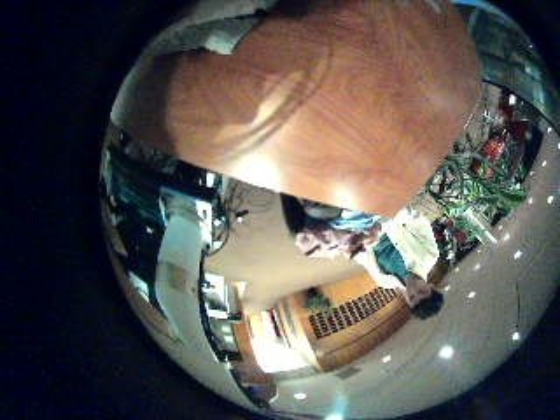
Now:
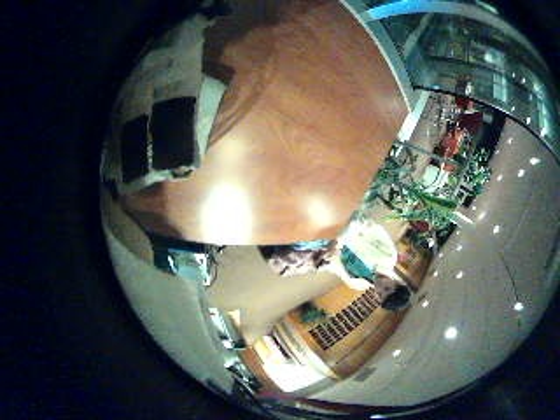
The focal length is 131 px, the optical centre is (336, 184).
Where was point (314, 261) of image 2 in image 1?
[350, 245]
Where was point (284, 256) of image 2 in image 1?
[318, 232]
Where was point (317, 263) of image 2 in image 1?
[354, 248]
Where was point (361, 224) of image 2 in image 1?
[408, 214]
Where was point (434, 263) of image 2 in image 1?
[449, 276]
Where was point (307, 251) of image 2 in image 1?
[346, 231]
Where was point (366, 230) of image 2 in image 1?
[412, 221]
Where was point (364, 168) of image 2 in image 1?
[451, 129]
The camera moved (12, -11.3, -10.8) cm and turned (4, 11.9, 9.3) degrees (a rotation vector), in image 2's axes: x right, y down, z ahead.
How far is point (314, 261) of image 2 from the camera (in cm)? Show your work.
In image 1: (350, 245)
Lens distortion: too large to triangulate
Depth ≈ 65.7 cm
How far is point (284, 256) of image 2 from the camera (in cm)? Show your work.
In image 1: (318, 232)
Lens distortion: too large to triangulate
Depth ≈ 57.7 cm
